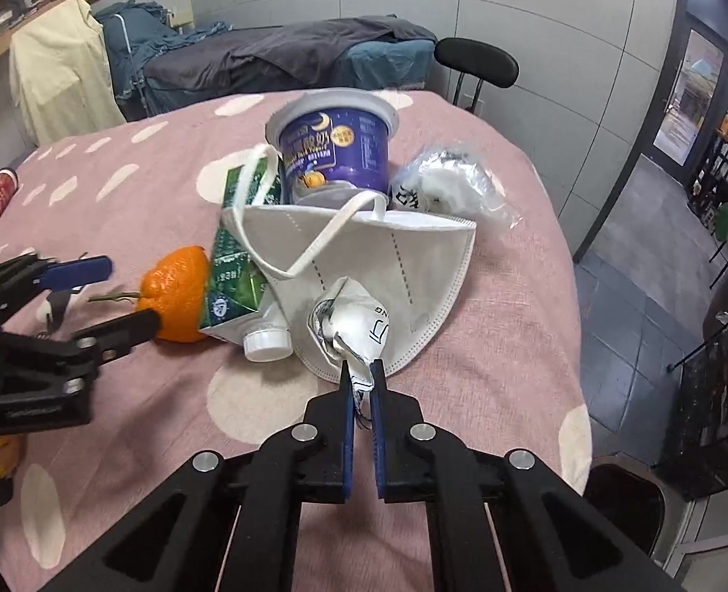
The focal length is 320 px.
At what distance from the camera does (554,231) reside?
0.693 feet

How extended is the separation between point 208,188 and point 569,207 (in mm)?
1240

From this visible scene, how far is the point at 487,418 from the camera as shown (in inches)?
5.03

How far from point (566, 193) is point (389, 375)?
3.973 feet

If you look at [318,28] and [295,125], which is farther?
[318,28]

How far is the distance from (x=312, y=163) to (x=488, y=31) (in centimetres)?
113.6

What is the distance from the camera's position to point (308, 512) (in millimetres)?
108

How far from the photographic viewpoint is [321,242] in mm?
103

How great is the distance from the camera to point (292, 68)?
2.038ft

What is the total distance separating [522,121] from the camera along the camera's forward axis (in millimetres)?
943

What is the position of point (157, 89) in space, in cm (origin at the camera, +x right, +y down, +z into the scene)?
(-107.7, -107.2, 114.4)

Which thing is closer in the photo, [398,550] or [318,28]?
[398,550]

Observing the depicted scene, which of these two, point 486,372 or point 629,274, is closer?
point 486,372

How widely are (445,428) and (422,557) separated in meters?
0.058

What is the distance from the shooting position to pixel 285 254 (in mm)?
116

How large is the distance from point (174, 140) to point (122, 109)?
1836mm

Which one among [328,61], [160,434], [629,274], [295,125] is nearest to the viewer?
[160,434]

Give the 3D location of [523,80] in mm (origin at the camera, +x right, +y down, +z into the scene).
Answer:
(556, -749, 825)

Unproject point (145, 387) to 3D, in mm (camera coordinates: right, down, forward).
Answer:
(-132, 56, 155)

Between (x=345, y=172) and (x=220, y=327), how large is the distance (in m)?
0.110

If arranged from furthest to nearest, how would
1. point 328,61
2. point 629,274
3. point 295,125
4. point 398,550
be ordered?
point 629,274 > point 328,61 > point 295,125 > point 398,550

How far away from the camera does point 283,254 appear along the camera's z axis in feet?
0.380

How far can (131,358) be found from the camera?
16.5cm
